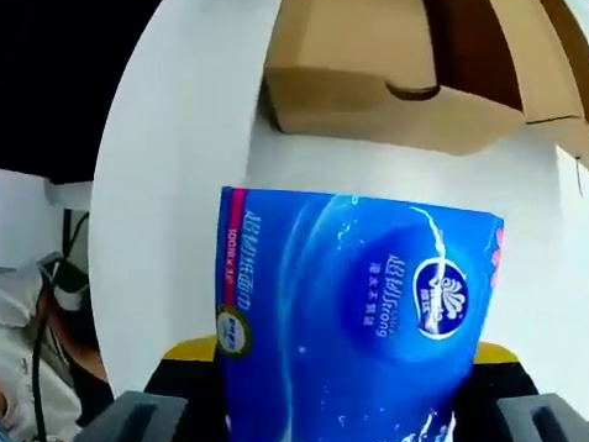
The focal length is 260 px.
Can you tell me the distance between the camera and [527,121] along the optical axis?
0.10 meters

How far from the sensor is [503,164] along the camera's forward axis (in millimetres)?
182

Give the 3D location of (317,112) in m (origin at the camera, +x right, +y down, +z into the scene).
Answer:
(0.014, -0.069, 0.155)

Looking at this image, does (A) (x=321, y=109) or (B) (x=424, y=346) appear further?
(A) (x=321, y=109)

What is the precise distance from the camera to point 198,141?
0.21 metres

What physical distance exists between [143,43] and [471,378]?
1.369 ft

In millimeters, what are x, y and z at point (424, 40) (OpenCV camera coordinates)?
(125, -189, 195)

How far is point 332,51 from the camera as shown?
20.2 centimetres

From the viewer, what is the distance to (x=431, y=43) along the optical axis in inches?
7.64

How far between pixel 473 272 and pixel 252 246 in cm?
6.2

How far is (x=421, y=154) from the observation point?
0.627 feet

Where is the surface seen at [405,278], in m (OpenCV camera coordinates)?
(0.027, 0.014, 0.060)

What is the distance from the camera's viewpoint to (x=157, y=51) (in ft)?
0.75

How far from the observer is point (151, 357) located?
8.21 inches

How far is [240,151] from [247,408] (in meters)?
0.18

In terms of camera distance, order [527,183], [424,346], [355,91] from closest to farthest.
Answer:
1. [424,346]
2. [355,91]
3. [527,183]

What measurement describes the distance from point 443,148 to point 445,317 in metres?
0.17

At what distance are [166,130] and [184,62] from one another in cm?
8.1

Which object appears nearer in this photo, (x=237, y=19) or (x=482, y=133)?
(x=482, y=133)

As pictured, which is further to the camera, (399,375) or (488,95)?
(488,95)

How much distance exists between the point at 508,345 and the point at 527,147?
207 mm

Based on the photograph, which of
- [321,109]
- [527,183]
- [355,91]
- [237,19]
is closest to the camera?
[355,91]

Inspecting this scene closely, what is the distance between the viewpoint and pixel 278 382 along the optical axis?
0.215ft
